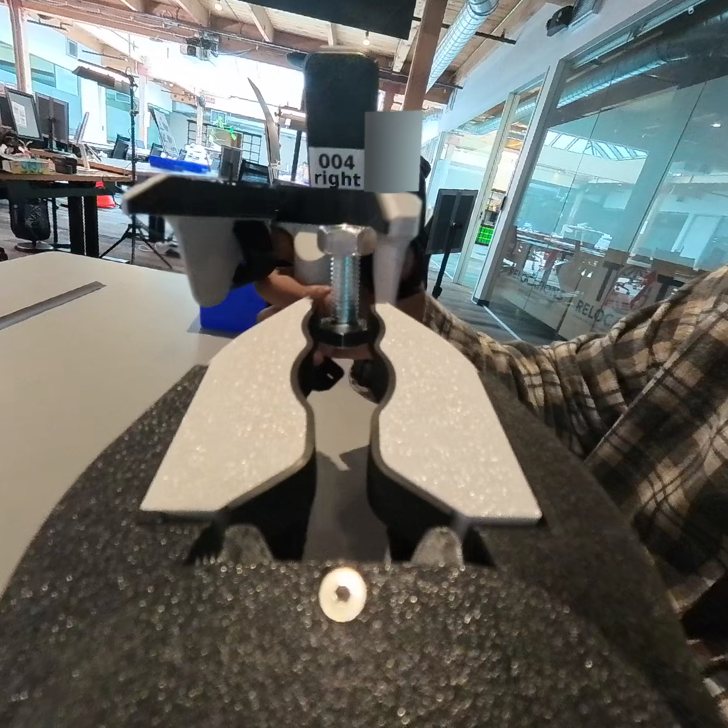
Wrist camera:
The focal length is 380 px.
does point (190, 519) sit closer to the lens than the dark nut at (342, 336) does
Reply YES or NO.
YES
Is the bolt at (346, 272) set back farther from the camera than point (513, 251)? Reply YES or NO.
NO
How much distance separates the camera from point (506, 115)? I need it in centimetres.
437.9 centimetres
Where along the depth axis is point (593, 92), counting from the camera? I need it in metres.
3.108 metres
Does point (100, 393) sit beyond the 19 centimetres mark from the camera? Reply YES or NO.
YES
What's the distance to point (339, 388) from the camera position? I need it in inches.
18.2 inches
